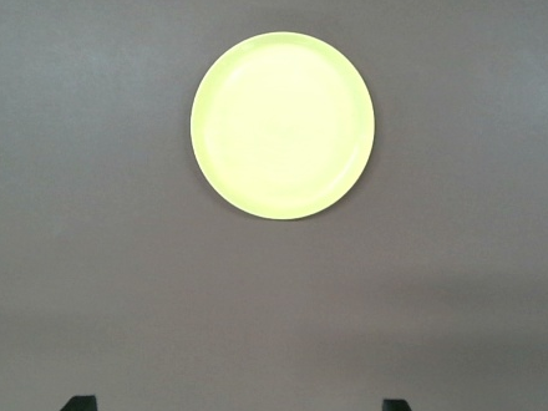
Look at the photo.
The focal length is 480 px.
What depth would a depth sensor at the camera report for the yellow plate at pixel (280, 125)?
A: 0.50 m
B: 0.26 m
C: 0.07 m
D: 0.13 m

A

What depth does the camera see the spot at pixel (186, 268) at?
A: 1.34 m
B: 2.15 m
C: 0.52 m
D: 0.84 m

C

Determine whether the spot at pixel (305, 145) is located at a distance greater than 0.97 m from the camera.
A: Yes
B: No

B

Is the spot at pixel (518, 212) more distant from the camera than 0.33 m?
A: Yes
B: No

A

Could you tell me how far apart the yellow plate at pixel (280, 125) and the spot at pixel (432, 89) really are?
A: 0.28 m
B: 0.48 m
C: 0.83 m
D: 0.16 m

D

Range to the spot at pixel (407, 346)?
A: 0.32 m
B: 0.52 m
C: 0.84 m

B

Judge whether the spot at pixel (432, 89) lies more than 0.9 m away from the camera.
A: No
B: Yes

A

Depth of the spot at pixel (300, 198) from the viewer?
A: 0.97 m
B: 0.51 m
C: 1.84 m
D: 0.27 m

B

